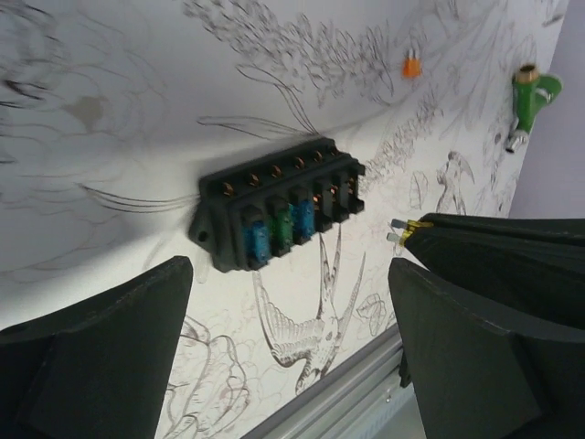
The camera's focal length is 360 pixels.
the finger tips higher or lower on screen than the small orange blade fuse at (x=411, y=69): lower
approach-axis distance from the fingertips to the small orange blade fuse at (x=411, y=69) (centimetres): 18
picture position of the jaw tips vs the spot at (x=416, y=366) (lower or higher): higher
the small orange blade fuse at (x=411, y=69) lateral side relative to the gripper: right
